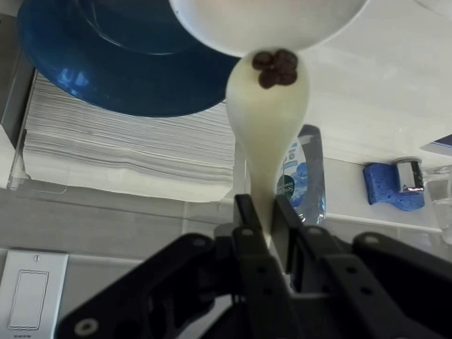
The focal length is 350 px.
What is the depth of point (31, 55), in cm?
27.5
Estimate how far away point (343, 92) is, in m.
0.416
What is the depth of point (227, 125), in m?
0.426
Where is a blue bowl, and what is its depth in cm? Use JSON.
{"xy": [124, 89], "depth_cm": 34.6}
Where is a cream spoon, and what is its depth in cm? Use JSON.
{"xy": [267, 118], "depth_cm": 15.9}
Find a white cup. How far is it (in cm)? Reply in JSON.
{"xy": [265, 33], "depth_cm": 18.7}
